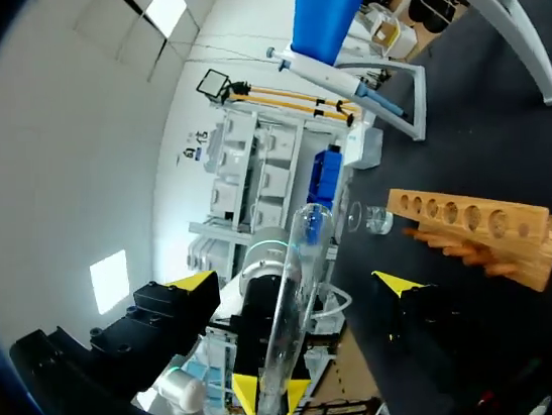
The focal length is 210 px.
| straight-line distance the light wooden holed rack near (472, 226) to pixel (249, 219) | 2258 millimetres. |
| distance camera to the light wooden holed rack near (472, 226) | 121 millimetres. |
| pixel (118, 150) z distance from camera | 1638 millimetres. |
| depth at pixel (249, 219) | 2330 millimetres. |
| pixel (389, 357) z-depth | 280 millimetres. |
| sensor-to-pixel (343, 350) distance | 1895 millimetres. |
